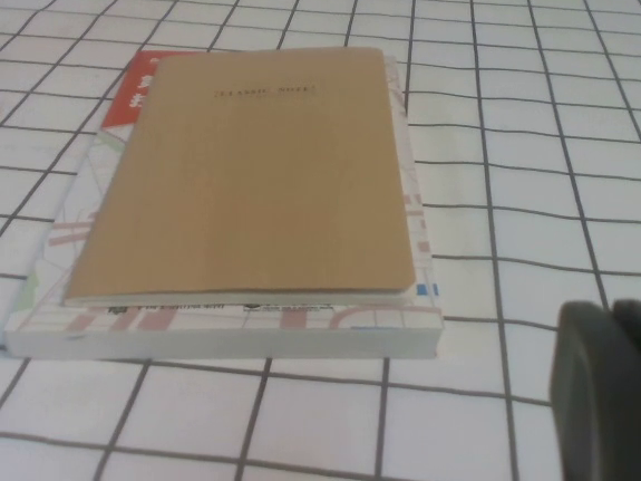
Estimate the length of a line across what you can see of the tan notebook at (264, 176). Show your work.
Physical span: about 13.9 cm
Opposite edges: (114, 178), (399, 175)
Apparent span = sqrt((399 - 114)^2 + (178 - 175)^2) = 285 px
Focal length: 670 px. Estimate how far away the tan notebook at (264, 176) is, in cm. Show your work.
Distance from the camera = focal length * physical span / apparent span = 670 * 13.9 / 285 = 32.7 cm
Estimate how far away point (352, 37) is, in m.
0.504
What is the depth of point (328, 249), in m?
0.284
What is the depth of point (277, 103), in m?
0.374
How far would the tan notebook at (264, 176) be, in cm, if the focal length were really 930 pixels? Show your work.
Distance from the camera = focal length * physical span / apparent span = 930 * 13.9 / 285 = 45.4 cm
